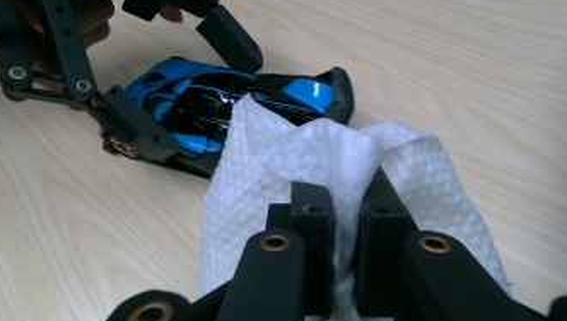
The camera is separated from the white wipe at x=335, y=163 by 9.1 centimeters.
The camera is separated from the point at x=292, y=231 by 7.7 centimeters.
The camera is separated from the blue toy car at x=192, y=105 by 19.3 centimeters.
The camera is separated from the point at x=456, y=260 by 6.3 centimeters.
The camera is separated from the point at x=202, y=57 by 27.3 centimeters.
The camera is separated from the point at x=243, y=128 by 11.8 centimeters.
